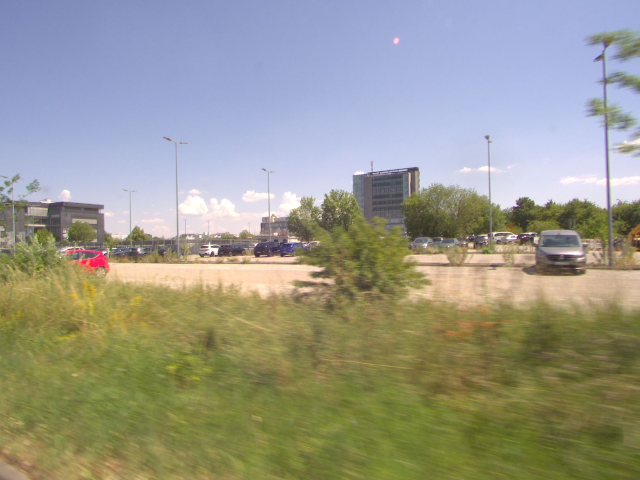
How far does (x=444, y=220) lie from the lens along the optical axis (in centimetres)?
5469

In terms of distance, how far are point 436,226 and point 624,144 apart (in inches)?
2112

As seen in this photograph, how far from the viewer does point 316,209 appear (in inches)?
2586

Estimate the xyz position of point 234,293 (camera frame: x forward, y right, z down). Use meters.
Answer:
(8.93, -1.92, 1.14)

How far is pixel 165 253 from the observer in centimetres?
3510

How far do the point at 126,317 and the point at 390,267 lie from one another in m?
4.65

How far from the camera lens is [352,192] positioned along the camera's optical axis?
63.9 m

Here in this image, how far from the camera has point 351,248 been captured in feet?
25.9

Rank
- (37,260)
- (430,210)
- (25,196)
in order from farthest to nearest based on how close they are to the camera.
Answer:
(430,210)
(37,260)
(25,196)

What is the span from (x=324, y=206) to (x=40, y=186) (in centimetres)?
5033

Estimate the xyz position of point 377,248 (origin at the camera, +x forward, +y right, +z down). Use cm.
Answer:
(773, 108, 16)

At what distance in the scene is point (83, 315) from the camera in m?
6.19

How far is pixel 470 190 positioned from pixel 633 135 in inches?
2134

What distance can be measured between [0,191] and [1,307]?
18.8 feet

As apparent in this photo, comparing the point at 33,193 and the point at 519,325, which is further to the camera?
the point at 33,193

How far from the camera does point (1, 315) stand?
23.2ft

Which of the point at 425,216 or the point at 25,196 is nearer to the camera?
the point at 25,196

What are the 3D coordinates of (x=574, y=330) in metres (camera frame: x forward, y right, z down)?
(5.06, 3.06, 1.05)

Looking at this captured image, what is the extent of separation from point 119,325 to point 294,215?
6255 cm

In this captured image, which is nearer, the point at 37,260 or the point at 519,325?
the point at 519,325

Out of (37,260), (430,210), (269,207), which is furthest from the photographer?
(430,210)

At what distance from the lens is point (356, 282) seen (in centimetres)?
794

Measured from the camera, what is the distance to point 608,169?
67.1 feet
